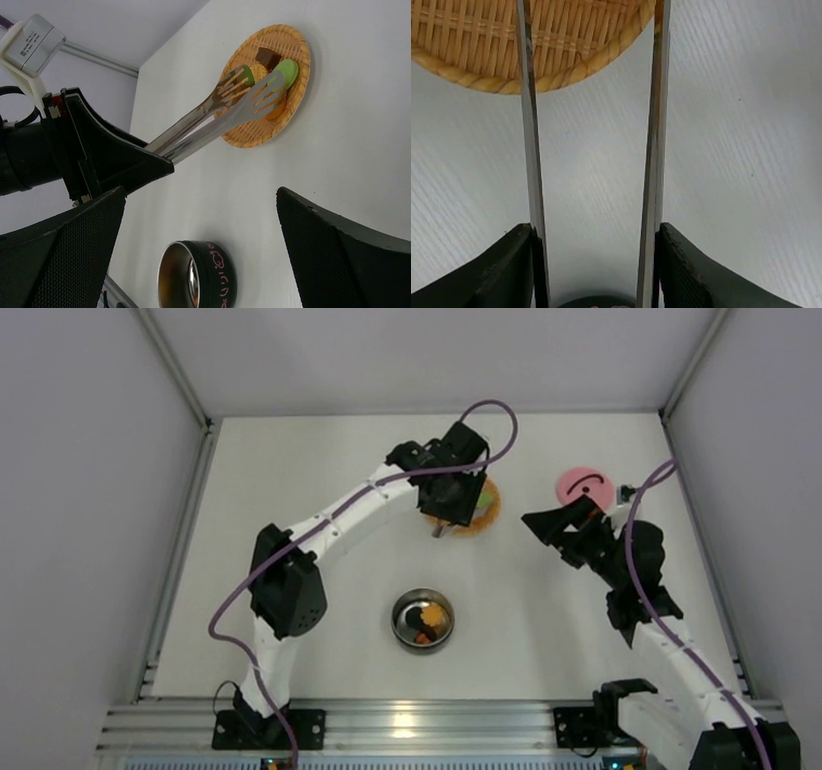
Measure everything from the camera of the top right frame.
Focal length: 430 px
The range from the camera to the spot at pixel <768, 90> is 28.0 centimetres.
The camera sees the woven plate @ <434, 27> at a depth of 23.0 centimetres.
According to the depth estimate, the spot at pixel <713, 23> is 26.3 centimetres from the camera.
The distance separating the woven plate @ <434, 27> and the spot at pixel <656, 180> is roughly 16.4 centimetres.
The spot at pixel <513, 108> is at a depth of 26.3 centimetres.
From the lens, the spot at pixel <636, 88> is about 26.9 centimetres away.
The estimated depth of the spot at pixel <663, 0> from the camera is 24.6 centimetres.
